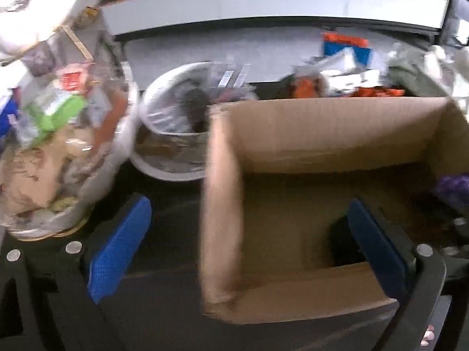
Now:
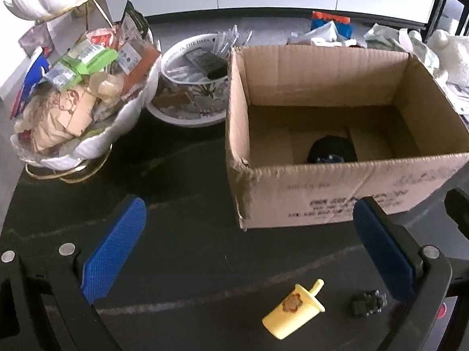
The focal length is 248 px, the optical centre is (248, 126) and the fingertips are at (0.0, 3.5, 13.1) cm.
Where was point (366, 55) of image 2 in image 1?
[393, 105]
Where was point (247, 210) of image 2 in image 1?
[237, 316]
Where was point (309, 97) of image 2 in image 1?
[320, 162]
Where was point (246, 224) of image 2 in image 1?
[237, 322]
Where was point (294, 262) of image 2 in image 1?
[294, 341]
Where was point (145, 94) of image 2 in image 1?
[116, 156]
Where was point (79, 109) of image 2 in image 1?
[44, 174]
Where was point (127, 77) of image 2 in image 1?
[97, 132]
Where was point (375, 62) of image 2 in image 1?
[404, 114]
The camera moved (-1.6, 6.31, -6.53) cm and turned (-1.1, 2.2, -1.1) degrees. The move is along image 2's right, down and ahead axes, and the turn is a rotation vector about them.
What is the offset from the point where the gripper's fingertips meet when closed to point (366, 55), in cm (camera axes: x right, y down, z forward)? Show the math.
Match in image 1: (393, 105)
Lens distortion: too large to triangulate
Estimated depth: about 25.3 cm
Right of the camera: about 13.6 cm
Down from the camera: about -8.2 cm
Offset = (right, down, depth) - fingertips = (13.6, -8.2, 25.3) - (0.0, 3.5, 13.1) = (13.6, -11.7, 12.2) cm
Between the fingers? no
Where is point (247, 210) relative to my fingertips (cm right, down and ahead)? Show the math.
Match in image 1: (237, 316)
Lens distortion: too large to triangulate
Estimated depth: about 21.9 cm
Right of the camera: about -0.1 cm
Down from the camera: about 7.7 cm
Offset = (right, down, depth) - fingertips = (-0.1, 7.7, 21.9) - (0.0, 3.5, 13.1) = (-0.1, 4.2, 8.8) cm
Between the fingers? no
